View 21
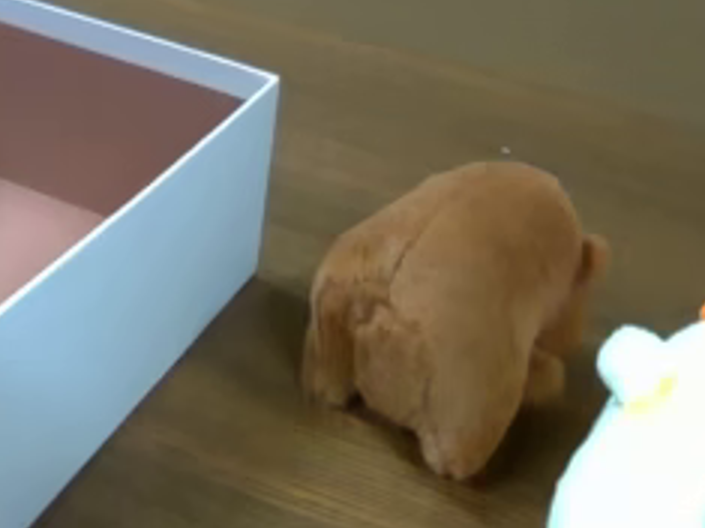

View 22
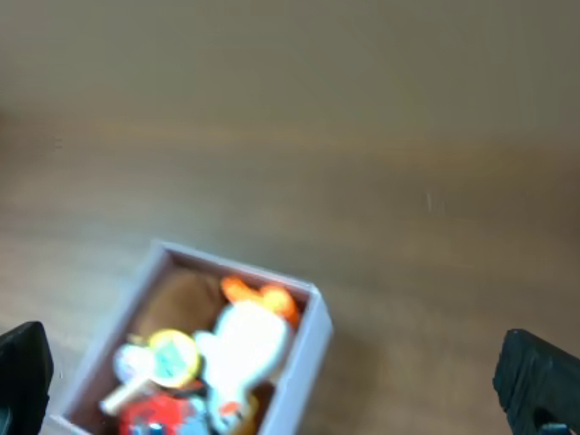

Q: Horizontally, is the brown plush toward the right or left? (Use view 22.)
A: left
